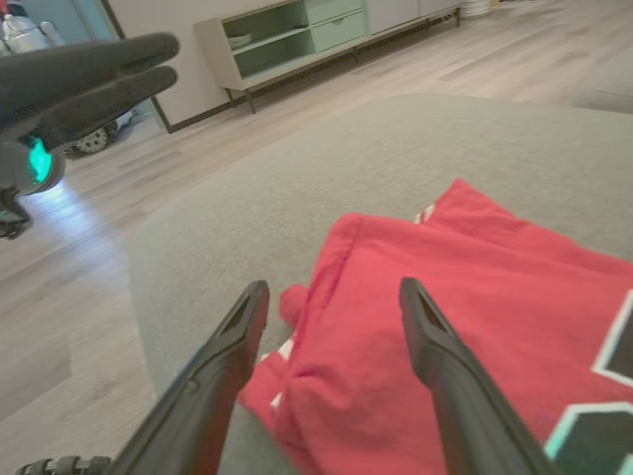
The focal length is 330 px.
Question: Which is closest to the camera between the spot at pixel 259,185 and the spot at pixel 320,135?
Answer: The spot at pixel 259,185

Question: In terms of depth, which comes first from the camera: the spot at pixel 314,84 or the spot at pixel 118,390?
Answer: The spot at pixel 118,390

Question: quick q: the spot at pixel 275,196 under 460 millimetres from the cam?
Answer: Yes

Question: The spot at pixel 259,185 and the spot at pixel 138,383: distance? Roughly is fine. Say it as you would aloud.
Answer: Five hundred fifty-three millimetres

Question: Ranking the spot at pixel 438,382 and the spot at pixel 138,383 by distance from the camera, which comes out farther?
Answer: The spot at pixel 138,383

